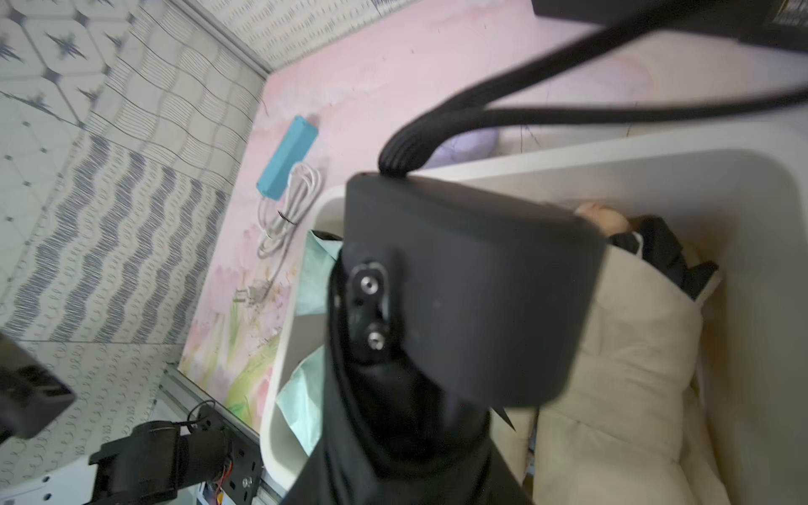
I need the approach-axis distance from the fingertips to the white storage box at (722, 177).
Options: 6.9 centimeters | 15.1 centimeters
6.9 centimeters
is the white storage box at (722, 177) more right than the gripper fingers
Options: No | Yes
Yes
